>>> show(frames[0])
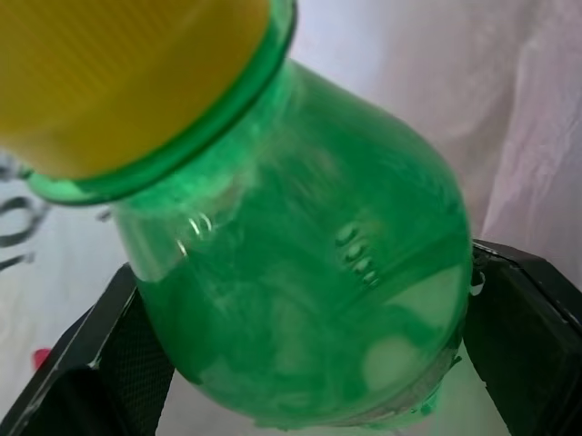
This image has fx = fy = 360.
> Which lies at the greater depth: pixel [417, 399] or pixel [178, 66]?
pixel [417, 399]
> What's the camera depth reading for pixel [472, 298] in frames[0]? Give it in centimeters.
7.7 centimeters
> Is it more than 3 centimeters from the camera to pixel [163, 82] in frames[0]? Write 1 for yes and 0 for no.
1
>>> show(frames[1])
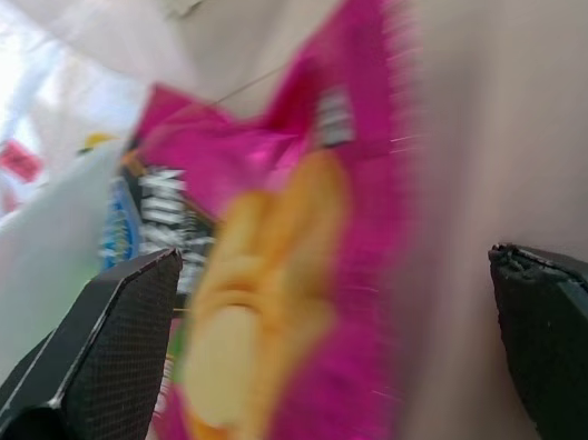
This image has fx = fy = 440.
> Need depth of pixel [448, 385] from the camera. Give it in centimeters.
9.0 centimeters
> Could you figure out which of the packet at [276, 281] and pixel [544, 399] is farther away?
the packet at [276, 281]
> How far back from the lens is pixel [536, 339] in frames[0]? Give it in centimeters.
6.2 centimeters
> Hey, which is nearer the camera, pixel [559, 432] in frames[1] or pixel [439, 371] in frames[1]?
pixel [559, 432] in frames[1]
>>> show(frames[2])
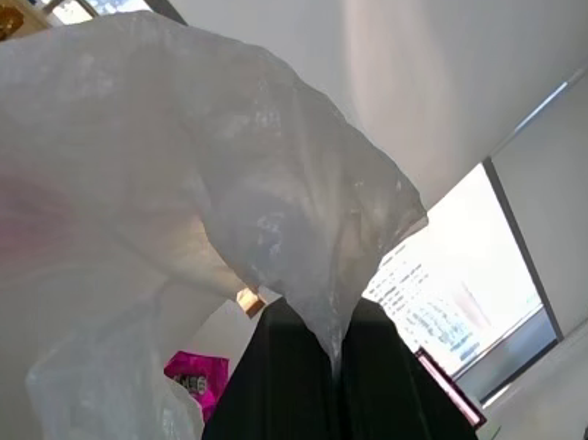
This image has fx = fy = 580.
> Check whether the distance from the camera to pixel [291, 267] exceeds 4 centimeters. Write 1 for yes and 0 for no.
1
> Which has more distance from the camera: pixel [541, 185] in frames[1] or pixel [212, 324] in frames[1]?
pixel [212, 324] in frames[1]
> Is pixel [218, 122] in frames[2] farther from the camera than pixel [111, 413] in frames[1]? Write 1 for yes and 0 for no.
1
